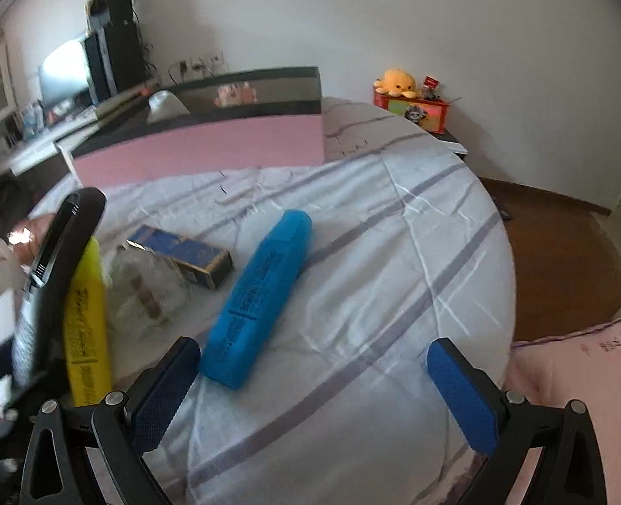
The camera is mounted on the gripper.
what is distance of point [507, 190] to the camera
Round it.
Somewhere near 143cm.

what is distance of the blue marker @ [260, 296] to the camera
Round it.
Somewhere near 11cm.

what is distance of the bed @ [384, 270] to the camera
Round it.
Somewhere near 14cm.

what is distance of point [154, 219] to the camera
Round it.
Somewhere near 18cm.

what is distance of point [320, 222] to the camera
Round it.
Somewhere near 16cm.

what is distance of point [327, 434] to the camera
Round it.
Somewhere near 8cm.

